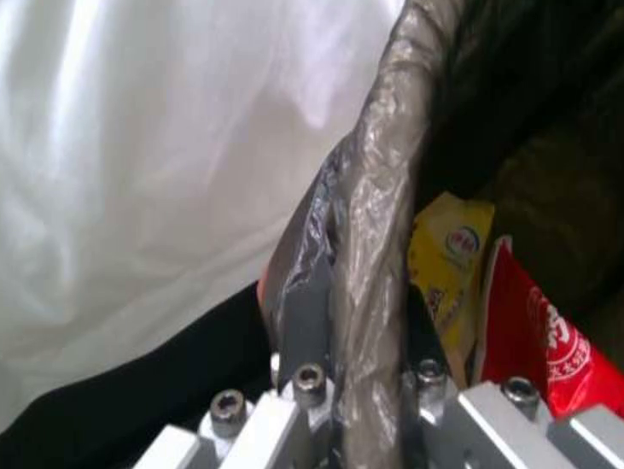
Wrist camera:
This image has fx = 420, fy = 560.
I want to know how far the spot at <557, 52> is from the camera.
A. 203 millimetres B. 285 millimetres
A
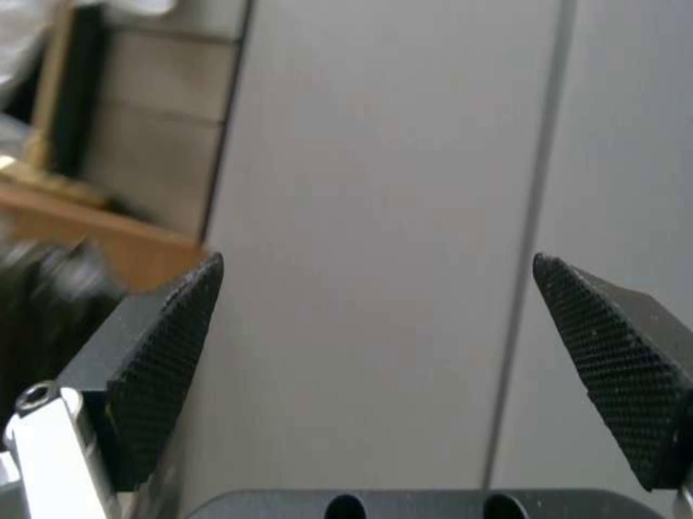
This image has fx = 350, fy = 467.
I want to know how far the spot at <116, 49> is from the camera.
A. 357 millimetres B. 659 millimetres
B
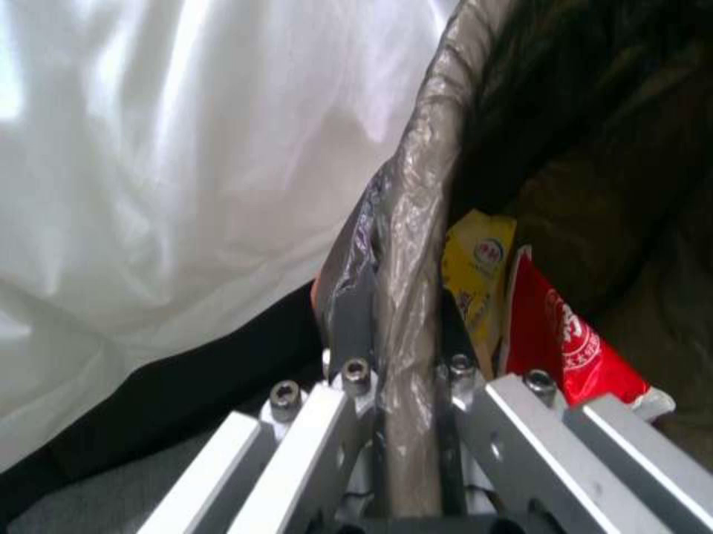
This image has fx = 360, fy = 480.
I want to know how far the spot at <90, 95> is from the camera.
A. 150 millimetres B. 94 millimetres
A
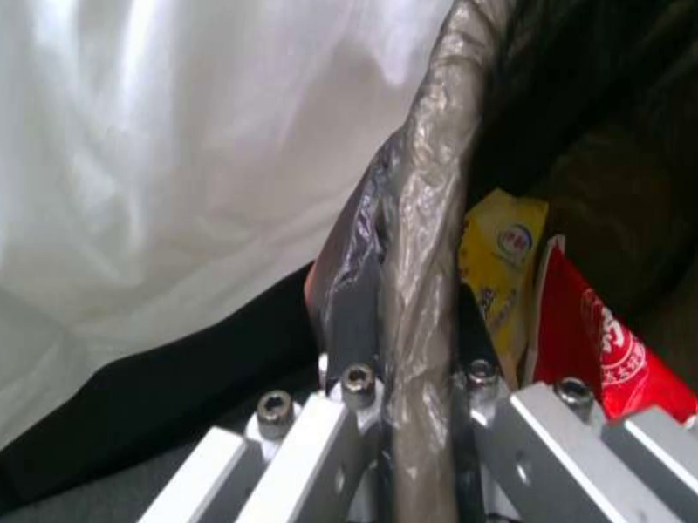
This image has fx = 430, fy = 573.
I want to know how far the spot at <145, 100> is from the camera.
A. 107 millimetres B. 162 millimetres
B
